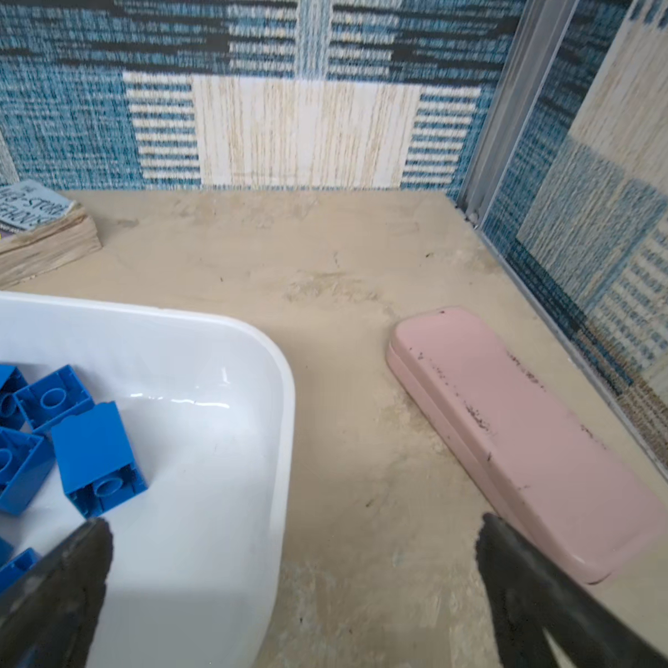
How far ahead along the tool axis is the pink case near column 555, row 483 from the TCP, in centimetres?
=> 8.0
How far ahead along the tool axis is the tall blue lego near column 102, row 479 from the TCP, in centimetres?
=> 7.2
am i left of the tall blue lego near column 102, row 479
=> No.
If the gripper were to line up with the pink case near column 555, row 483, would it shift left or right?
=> right
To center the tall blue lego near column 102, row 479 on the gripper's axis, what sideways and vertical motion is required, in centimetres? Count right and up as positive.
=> [-9.6, -5.5]
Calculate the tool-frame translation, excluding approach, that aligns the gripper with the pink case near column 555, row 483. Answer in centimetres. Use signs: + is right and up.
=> [13.4, -6.6]
